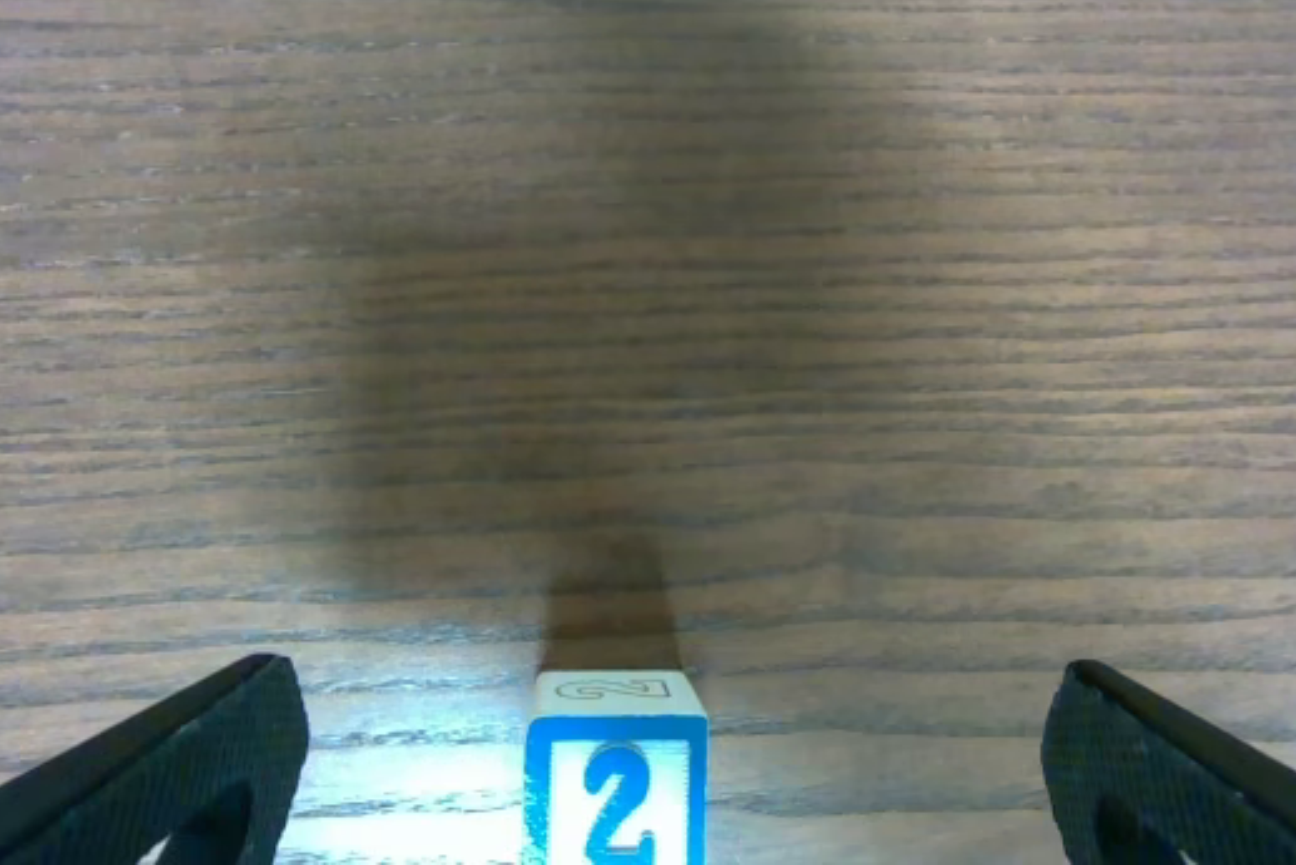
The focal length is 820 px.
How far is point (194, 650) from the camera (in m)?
0.152
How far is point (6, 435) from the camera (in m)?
0.150
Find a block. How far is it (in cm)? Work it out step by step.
Pixel: (615, 763)
Edges: (525, 767), (705, 767)
Size in pixels = 705 - 525 = 180 px
Physical size ≈ 2.9 cm
Depth = focal length · physical size / size in pixels = 820 · 2.9 / 180 = 13.2 cm
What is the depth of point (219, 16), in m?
0.161
